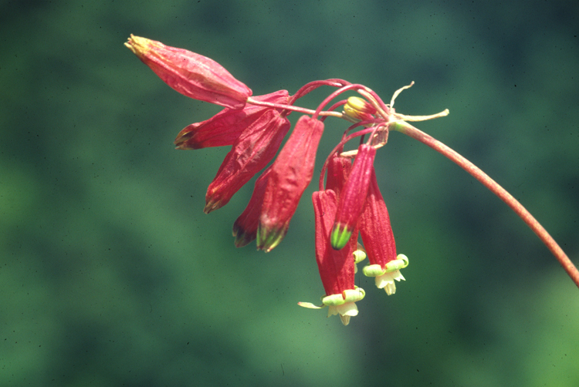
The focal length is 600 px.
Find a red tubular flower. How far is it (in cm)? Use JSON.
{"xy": [288, 182], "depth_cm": 11.0}
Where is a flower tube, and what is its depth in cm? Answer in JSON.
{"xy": [191, 72], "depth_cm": 11.6}
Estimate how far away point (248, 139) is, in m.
0.123
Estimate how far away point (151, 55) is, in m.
0.116
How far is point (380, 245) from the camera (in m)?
0.125
